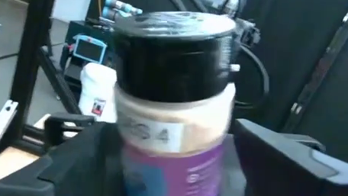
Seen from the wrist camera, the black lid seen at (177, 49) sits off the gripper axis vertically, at 4.1 cm up.
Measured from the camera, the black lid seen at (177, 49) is 7.4 cm away.
